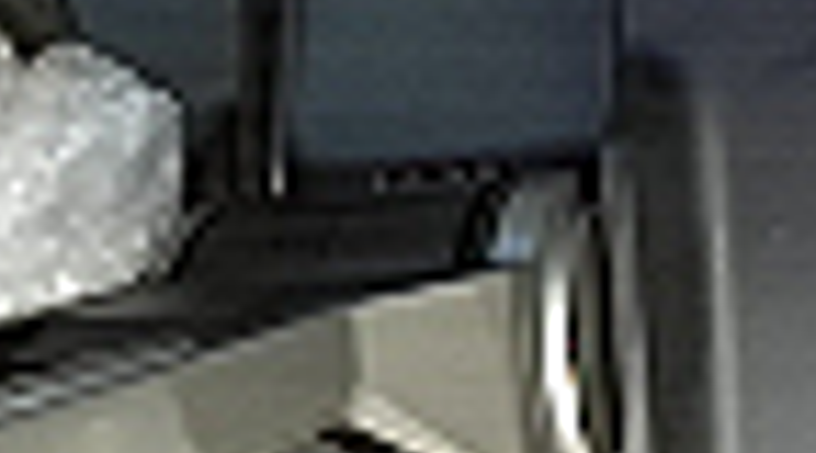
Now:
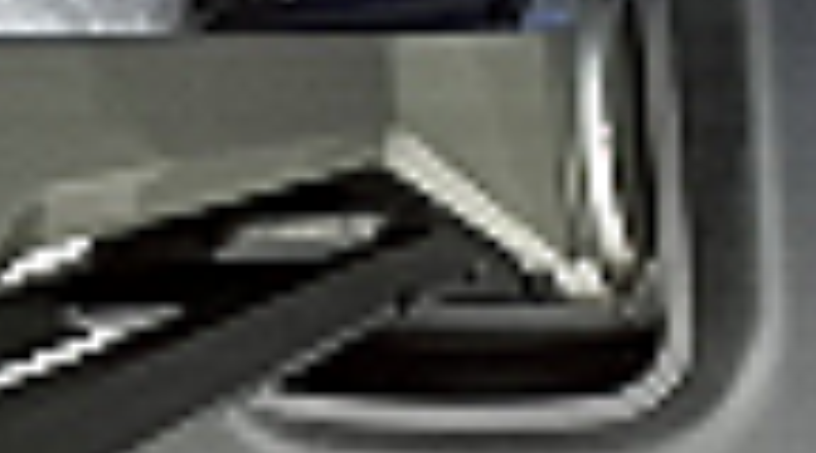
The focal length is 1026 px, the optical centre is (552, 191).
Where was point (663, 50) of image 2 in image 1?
[627, 260]
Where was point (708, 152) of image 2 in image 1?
[673, 356]
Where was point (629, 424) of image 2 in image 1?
out of view
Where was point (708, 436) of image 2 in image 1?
out of view
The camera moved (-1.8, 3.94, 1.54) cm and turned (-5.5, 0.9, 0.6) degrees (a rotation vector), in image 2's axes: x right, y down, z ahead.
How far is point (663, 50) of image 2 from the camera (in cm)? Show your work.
Match in image 1: (627, 260)
Lens distortion: small
With the camera's turn undone = (627, 260) rotated by (5.5, -0.9, -0.6) degrees = (611, 161)
Shift in y = 161 - 50 = 111 px
Pixels from centre = 161 - 191 = -30 px
Depth = (focal length × move down - pixels from centre × move ahead) / shift = (1026 × 3.94 - (-30) × 1.54) / 111 = (4042.44 - (-46.2)) / 111 = 4088.64 / 111 = 36.8 cm
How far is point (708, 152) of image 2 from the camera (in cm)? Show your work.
Match in image 1: (673, 356)
Lens distortion: small
With the camera's turn undone = (673, 356) rotated by (5.5, -0.9, -0.6) degrees = (657, 255)
Shift in y = 255 - 152 = 103 px
Pixels from centre = 255 - 191 = 64 px
Depth = (focal length × move down - pixels from centre × move ahead) / shift = (1026 × 3.94 - 64 × 1.54) / 103 = (4042.44 - 98.56) / 103 = 3943.88 / 103 = 38.3 cm
